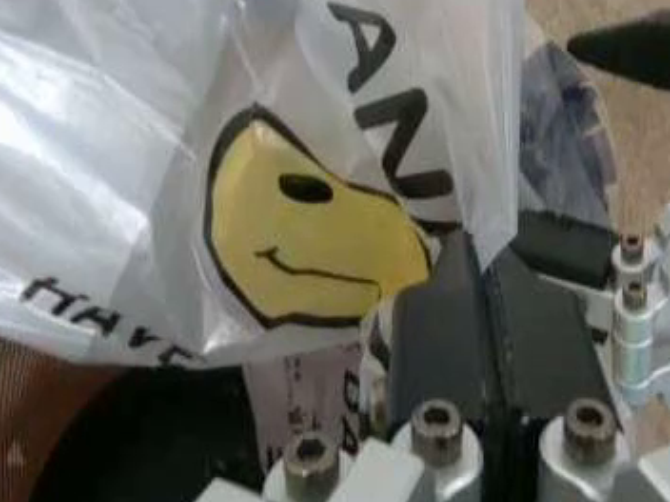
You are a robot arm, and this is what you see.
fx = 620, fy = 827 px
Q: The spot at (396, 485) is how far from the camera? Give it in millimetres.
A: 76mm
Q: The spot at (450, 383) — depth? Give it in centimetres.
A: 9.8cm
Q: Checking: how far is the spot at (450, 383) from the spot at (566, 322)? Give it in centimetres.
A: 2.6cm
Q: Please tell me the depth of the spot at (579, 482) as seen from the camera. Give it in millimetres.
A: 81mm
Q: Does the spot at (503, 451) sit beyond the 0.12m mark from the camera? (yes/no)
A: No
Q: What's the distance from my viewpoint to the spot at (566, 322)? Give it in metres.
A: 0.108m
